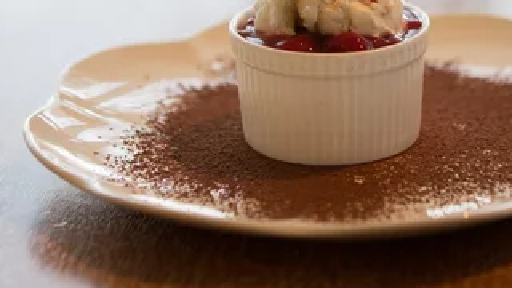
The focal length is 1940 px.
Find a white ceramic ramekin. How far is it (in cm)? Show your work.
Location: (330, 100)
Endpoints: (240, 98), (421, 100)
Apparent span = √((421 − 240)² + (100 − 98)²) = 181 px
Real span ≈ 6.9 cm
Distance from the camera = focal length × real span / apparent span = 1940 × 6.9 / 181 = 74.0 cm
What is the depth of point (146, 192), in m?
0.700
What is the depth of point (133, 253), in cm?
68.2
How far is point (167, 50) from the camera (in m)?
0.851
